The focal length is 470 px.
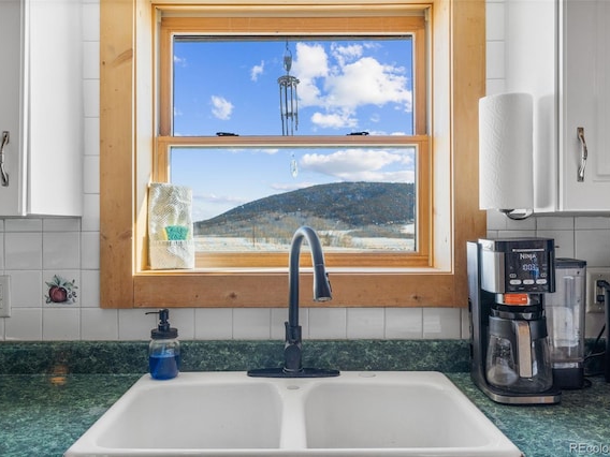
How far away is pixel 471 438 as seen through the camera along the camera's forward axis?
1075 millimetres

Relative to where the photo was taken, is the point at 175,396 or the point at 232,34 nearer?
the point at 175,396

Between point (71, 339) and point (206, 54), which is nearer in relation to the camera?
point (71, 339)

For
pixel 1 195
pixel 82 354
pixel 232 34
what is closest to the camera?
pixel 1 195

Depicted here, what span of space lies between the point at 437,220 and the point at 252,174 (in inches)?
25.8

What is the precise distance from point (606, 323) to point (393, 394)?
63 centimetres

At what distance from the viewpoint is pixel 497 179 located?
49.0 inches

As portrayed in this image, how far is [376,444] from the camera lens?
1.29m

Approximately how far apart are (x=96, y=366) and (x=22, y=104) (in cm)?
76

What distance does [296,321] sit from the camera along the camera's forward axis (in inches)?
51.3

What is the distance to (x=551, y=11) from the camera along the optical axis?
1.17 meters

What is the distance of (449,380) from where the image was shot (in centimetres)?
134

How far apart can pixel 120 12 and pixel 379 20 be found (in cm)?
86

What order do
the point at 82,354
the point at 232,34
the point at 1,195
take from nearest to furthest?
the point at 1,195, the point at 82,354, the point at 232,34

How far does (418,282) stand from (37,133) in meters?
1.13

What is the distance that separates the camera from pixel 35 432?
0.99 m

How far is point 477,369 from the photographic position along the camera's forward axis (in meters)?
1.27

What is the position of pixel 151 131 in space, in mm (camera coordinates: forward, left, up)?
(1604, 524, 332)

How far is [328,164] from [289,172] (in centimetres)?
14

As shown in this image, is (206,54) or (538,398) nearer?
(538,398)

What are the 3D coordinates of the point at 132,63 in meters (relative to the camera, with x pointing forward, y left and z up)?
(1.43, 0.53, 0.50)

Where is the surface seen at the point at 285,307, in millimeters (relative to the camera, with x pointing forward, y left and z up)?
(1436, 61, -240)

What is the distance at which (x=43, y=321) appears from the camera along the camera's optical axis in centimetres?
143
